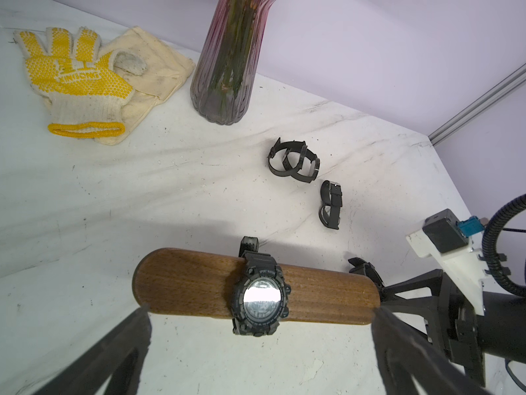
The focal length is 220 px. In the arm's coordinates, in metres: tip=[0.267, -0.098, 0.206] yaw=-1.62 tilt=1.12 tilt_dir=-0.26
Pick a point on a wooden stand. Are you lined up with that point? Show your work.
Wooden stand: at (184, 281)
Going straight down, the gripper lands at: (193, 343)
Gap right in the picture ≈ -0.028 m
Gap up in the picture ≈ 0.036 m
Picture right, in the arm's axes = (cos(yaw), sin(yaw)) = (cos(-1.62), sin(-1.62)) = (-0.049, -0.999)
Picture up, in the arm's axes = (-sin(yaw), cos(yaw)) = (0.999, -0.049)
Move = gap right · picture right + gap up · picture up = -0.028 · (-0.049, -0.999) + 0.036 · (0.999, -0.049) = (0.037, 0.026) m
New position = tip + move = (0.267, -0.098) + (0.037, 0.026) = (0.304, -0.072) m
Distance to move = √(0.037² + 0.026²) = 0.045 m
Lined up (within 0.02 m)? 0.045 ≥ 0.02, so no
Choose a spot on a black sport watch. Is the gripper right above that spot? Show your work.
Black sport watch: at (261, 291)
Going straight down, the gripper lands at: (193, 343)
Gap right in the picture ≈ 0.035 m
Gap up in the picture ≈ 0.031 m
Picture right, in the arm's axes = (cos(yaw), sin(yaw)) = (cos(-1.62), sin(-1.62)) = (-0.049, -0.999)
Picture up, in the arm's axes = (-sin(yaw), cos(yaw)) = (0.999, -0.049)
Move = gap right · picture right + gap up · picture up = 0.035 · (-0.049, -0.999) + 0.031 · (0.999, -0.049) = (0.029, -0.036) m
New position = tip + move = (0.267, -0.098) + (0.029, -0.036) = (0.296, -0.134) m
Distance to move = √(0.029² + (-0.036)²) = 0.046 m
Lined up (within 0.02 m)? 0.046 ≥ 0.02, so no
